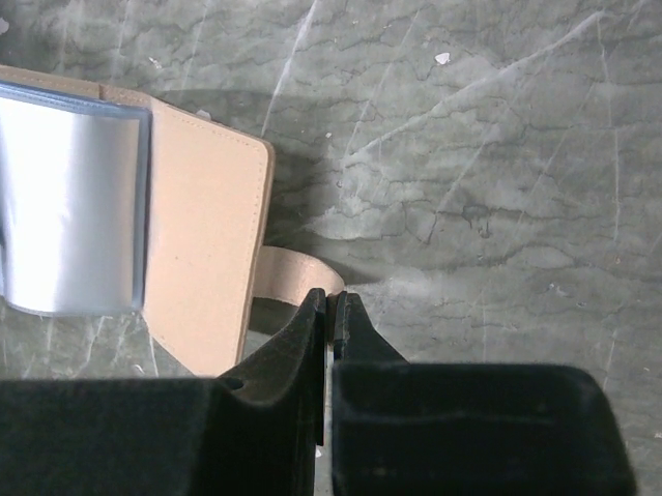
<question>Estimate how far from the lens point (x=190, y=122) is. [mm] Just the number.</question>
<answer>170</answer>
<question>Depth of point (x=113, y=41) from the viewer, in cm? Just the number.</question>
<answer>19.2</answer>
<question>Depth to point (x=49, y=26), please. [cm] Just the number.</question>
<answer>20.2</answer>
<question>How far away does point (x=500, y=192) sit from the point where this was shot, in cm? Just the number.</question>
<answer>15.0</answer>
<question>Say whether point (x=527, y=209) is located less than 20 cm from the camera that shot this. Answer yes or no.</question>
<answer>yes</answer>
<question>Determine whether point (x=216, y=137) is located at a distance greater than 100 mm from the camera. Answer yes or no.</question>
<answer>yes</answer>
